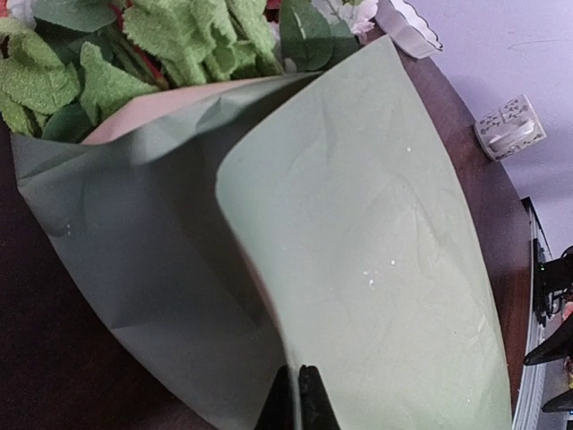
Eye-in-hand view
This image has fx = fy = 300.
Q: Depth to pixel [118, 190], please.
A) 16.5 cm B) 10.6 cm C) 6.8 cm D) 25.8 cm
A: B
Q: What's the additional depth of pixel [434, 104] compared with the paper at [376, 251]?
A) 19.8 cm B) 41.7 cm C) 9.4 cm
A: A
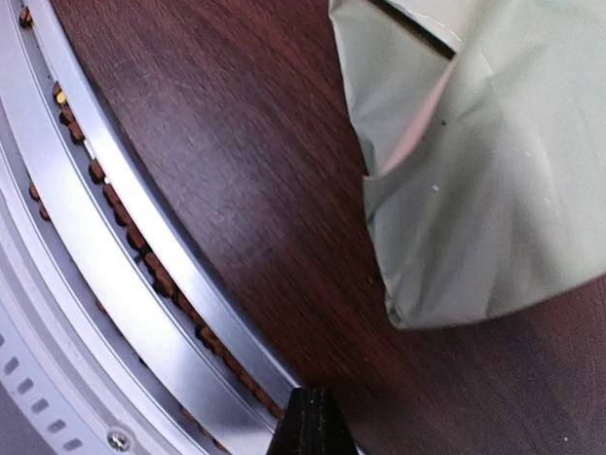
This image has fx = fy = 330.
Q: Depth to the metal rail at [138, 219], please.
A) 17.0 cm B) 30.2 cm C) 9.6 cm D) 53.6 cm
A: C
